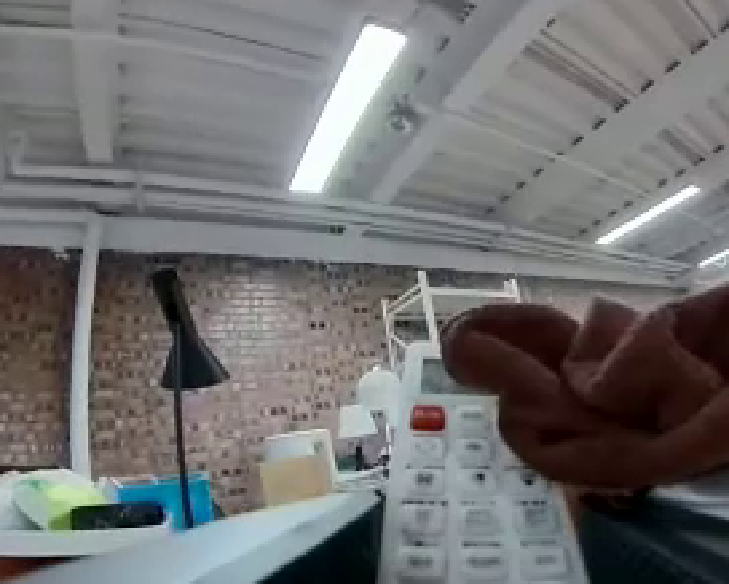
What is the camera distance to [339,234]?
3.460 m

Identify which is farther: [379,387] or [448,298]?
[448,298]

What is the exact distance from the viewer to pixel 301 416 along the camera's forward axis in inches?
109.54

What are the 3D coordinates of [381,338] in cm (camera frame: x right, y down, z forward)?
(13.3, 37.6, 326.9)

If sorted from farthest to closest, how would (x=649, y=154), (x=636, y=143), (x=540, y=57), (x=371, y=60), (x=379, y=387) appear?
(x=649, y=154)
(x=636, y=143)
(x=540, y=57)
(x=371, y=60)
(x=379, y=387)

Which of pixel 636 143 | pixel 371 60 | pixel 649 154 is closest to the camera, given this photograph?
pixel 371 60

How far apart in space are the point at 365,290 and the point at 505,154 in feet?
5.355

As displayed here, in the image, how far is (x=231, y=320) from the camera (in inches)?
113.06

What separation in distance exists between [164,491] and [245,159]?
8.634 ft

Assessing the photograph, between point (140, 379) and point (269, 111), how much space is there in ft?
6.090

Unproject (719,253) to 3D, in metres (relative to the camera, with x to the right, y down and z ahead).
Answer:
(4.890, -0.588, 4.294)

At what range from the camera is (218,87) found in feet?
7.673

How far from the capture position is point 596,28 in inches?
78.52

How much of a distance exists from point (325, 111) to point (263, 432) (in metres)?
1.981

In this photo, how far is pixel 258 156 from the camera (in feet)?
9.706

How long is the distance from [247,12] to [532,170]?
2615mm

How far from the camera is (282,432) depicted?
268.7cm

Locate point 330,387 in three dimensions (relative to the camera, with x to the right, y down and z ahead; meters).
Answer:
(-0.254, 0.685, 2.952)

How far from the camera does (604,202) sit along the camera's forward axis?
405.3 cm

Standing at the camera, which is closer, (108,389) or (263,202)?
(108,389)

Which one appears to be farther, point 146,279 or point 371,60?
point 146,279

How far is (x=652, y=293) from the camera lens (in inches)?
191.54

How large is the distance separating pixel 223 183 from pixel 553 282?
12.003 ft
